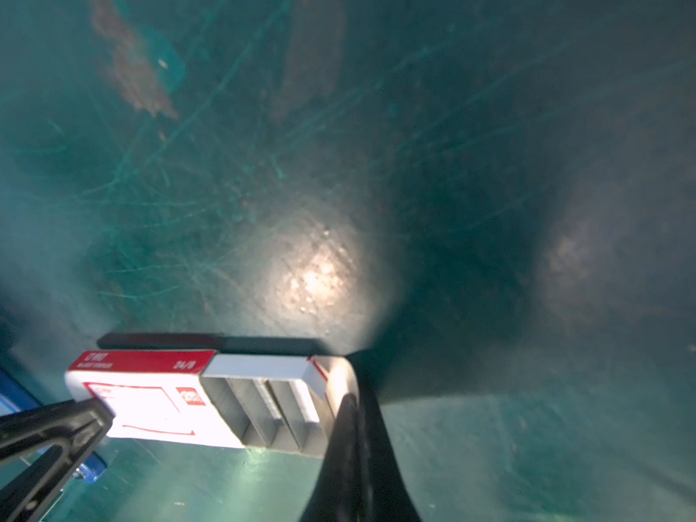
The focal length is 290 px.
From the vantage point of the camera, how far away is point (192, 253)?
0.085m

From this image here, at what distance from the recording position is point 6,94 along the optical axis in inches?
2.87

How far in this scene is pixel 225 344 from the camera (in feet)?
0.342

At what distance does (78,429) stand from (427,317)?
0.140 metres

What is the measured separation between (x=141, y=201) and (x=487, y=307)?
3.69 inches

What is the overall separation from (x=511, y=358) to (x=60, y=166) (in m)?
0.131

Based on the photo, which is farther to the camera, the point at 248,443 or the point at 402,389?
the point at 248,443

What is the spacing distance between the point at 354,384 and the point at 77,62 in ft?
0.339

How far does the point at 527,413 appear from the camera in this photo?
0.279 ft

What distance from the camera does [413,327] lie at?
79 millimetres

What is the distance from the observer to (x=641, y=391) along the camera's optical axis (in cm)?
7.2

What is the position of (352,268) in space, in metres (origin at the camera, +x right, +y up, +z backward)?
(0.001, -0.001, -0.074)

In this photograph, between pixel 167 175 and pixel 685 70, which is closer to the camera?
pixel 685 70

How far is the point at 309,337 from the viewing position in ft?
0.300

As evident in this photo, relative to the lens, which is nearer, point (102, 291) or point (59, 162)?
point (59, 162)

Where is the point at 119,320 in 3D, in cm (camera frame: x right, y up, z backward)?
(-8.6, -2.1, -11.4)

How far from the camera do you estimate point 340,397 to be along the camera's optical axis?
0.095 metres
